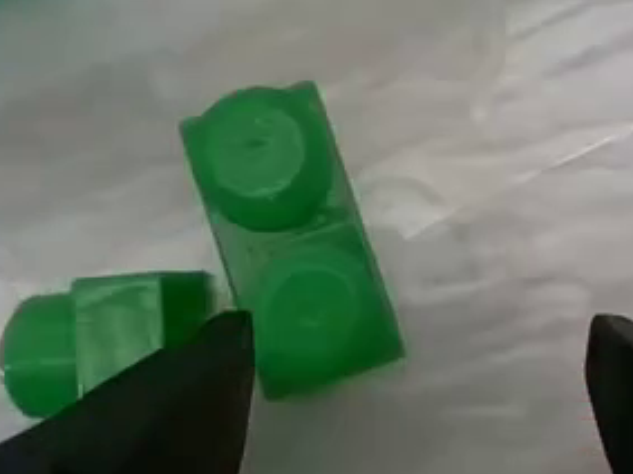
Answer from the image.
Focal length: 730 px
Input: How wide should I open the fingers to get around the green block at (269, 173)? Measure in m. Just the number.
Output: 0.030
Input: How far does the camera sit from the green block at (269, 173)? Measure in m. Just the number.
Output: 0.139
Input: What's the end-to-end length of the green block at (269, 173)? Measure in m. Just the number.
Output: 0.060
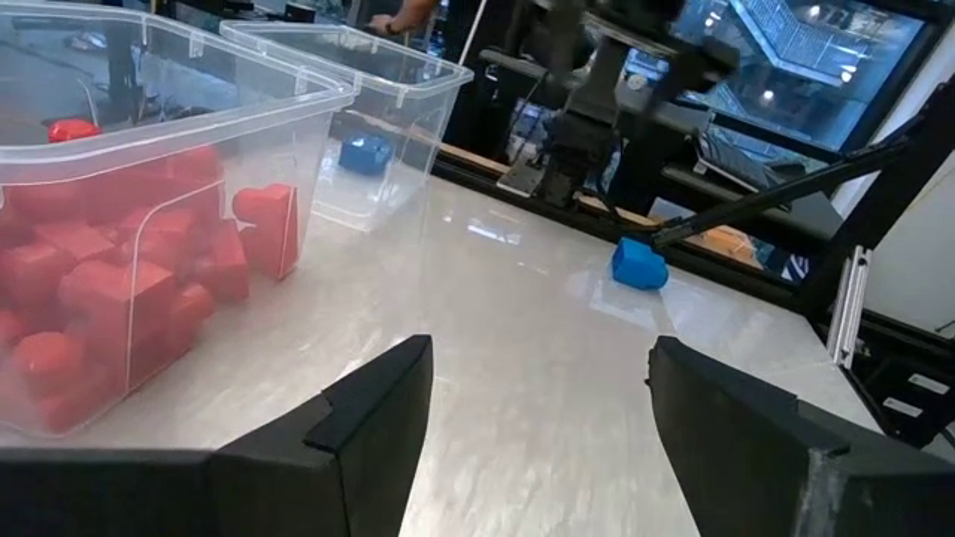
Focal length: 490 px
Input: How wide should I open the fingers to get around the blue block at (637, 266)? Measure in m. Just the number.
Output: 0.062
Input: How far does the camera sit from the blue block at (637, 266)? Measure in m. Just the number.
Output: 0.536
